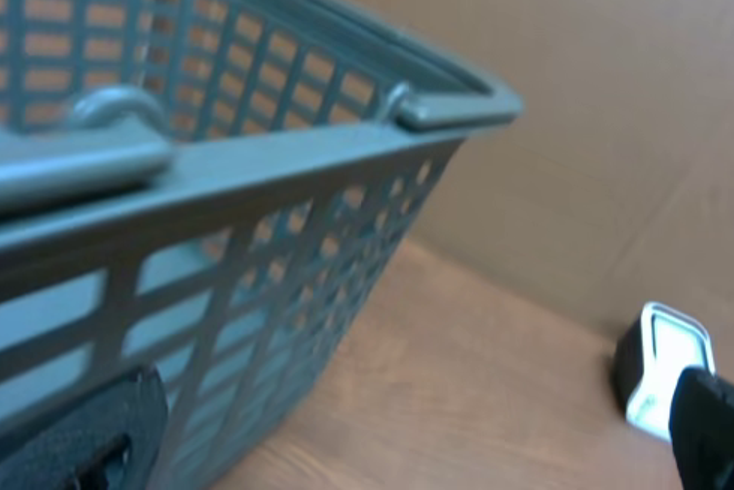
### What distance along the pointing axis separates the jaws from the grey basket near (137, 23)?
0.311 meters

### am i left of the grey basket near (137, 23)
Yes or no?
No

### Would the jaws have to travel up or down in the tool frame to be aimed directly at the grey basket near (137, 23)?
Up

